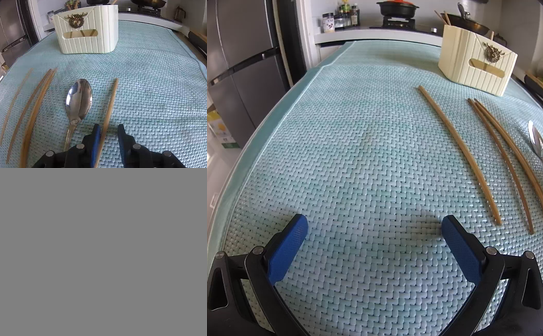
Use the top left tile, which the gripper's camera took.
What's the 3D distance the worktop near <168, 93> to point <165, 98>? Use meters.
approx 0.016 m
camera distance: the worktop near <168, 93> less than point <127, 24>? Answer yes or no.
Yes
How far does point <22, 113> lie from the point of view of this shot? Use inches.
Its depth is about 5.8 in.
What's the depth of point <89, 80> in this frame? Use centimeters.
Somewhere near 18.5 cm.
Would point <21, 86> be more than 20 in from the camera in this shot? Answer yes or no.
No
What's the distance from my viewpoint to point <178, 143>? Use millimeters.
92 mm.
